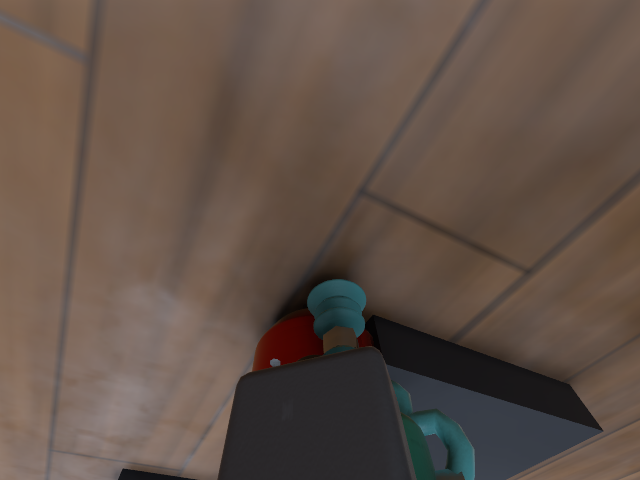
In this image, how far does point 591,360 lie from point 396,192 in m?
0.185

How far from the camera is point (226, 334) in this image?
175 millimetres

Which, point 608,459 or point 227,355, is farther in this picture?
point 608,459

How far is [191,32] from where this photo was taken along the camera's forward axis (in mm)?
96

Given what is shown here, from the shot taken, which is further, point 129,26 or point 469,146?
point 469,146

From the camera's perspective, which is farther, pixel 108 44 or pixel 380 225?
pixel 380 225

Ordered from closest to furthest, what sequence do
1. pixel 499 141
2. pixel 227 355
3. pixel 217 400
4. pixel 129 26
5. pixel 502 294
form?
pixel 129 26, pixel 499 141, pixel 502 294, pixel 227 355, pixel 217 400

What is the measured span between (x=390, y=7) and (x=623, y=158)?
109 mm

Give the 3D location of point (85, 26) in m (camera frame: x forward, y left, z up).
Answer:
(0.095, 0.071, 0.064)

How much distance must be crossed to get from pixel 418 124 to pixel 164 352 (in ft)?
0.585

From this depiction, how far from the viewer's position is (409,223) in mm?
138

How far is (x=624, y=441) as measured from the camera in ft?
0.877

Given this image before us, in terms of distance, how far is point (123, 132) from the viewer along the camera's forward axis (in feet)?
0.368

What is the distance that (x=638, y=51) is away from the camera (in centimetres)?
10.3

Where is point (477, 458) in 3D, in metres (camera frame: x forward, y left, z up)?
(0.206, -0.103, -0.143)

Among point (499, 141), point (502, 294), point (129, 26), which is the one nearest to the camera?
point (129, 26)

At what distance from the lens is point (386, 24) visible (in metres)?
0.097

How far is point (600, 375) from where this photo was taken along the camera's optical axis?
210 mm

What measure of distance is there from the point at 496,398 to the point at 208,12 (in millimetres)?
209

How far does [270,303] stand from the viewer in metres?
0.162

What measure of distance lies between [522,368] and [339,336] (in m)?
0.160

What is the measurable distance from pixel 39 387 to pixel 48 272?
0.343ft

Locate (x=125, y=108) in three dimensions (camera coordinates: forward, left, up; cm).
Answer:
(10.8, 6.7, 4.5)
